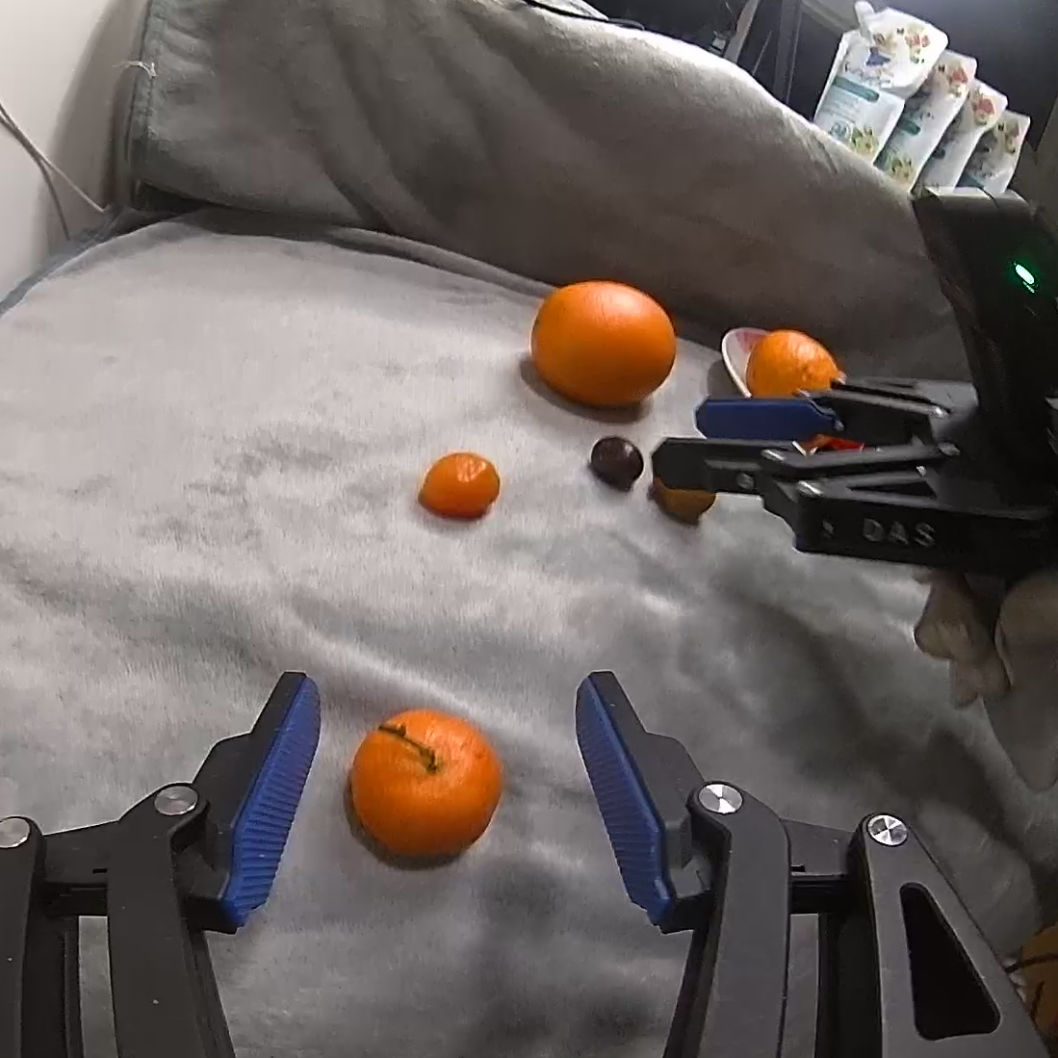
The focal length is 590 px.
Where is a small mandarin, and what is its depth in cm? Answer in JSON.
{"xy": [457, 485], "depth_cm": 21.3}
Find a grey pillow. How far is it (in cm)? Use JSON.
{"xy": [480, 115], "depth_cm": 28.4}
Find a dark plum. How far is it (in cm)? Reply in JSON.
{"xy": [616, 461], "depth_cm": 24.8}
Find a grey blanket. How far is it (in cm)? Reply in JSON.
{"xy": [74, 490], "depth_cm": 17.8}
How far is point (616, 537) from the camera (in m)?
0.23
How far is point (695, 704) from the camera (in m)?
0.18
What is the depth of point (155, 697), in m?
0.14
